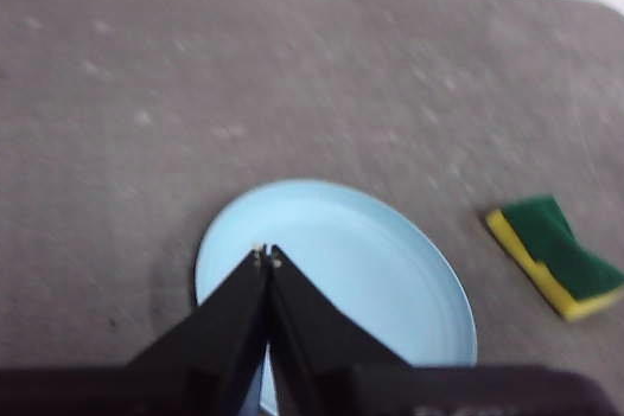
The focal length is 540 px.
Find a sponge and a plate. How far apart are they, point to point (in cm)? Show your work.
Sponge: pixel (559, 254), depth ≈ 44.3 cm
Plate: pixel (363, 280), depth ≈ 41.5 cm
Difference across the image ≈ 16.5 cm
Depth difference = 44.3 - 41.5 = 2.8 cm
Distance = √(difference across the image² + depth difference²) = √(16.5² + 2.8²) = 16.7 cm
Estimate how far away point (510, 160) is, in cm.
59.4
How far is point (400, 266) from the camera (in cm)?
42.9
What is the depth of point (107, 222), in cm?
39.4
